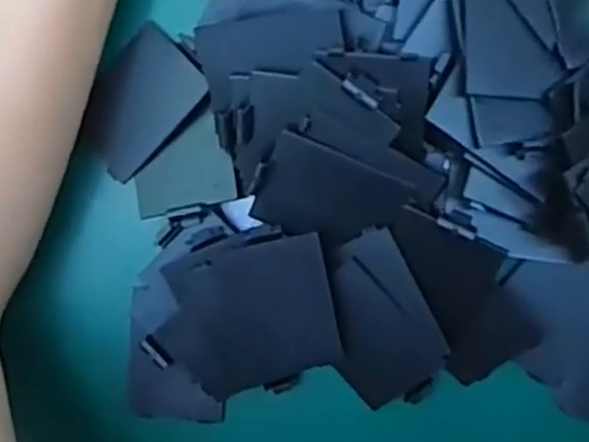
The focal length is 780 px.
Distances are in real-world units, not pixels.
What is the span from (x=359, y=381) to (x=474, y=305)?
0.061 metres

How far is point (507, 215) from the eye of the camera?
0.325m

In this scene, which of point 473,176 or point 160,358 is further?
point 160,358

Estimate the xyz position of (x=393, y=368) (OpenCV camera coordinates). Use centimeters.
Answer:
(4.4, 6.5, 34.8)

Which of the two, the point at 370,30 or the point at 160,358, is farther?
the point at 160,358

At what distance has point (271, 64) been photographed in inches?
12.60

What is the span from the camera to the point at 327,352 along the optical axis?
1.135 feet

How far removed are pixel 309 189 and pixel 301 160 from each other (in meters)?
0.013

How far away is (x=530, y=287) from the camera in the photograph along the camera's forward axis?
34.5cm

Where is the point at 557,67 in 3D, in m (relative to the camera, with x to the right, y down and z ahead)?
(0.104, -0.061, 0.314)

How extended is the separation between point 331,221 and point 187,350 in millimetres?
87

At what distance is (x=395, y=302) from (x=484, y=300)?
40mm

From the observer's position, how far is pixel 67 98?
32.9 centimetres

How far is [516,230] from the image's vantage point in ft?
1.081

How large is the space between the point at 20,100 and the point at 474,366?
0.223 meters

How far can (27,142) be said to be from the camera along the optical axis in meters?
0.319

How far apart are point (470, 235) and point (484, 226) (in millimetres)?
18

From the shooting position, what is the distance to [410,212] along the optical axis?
0.320m

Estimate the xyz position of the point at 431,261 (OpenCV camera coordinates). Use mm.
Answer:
(58, 17, 336)

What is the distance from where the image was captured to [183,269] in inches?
13.27
